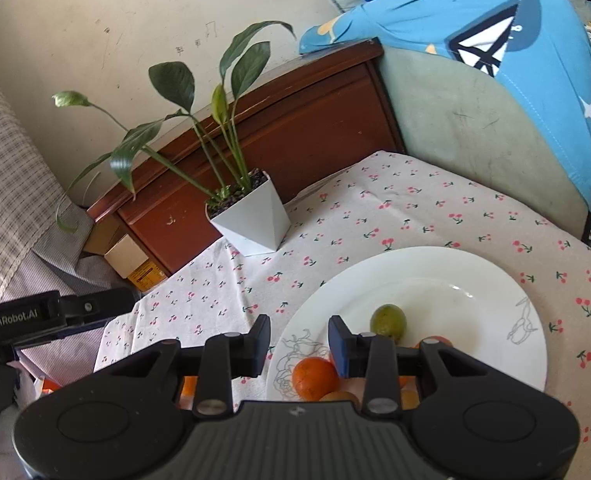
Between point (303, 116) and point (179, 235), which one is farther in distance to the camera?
point (179, 235)

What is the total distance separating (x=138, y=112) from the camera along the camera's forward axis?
0.645m

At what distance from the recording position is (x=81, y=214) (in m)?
0.581

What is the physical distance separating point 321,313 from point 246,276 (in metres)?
0.141

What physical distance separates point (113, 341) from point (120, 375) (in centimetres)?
41.4

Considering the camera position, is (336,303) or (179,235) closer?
(336,303)

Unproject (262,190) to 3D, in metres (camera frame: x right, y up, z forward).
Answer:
(-0.037, 0.058, 0.330)

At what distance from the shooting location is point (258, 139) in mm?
384

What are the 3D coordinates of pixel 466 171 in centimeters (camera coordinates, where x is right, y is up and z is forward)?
(23.4, 9.6, 34.2)

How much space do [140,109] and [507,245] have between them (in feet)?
2.702

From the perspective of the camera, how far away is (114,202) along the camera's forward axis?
35.0cm

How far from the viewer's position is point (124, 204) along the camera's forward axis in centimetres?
36.8

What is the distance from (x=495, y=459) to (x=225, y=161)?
337 mm

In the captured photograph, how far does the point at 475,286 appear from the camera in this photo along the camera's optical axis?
185mm

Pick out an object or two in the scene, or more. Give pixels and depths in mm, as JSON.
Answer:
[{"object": "white plate", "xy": [476, 272], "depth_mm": 190}]

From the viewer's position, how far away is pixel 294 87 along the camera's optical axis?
34.8 centimetres

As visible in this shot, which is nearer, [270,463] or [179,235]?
[270,463]

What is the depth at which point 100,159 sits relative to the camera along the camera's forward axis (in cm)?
29.4
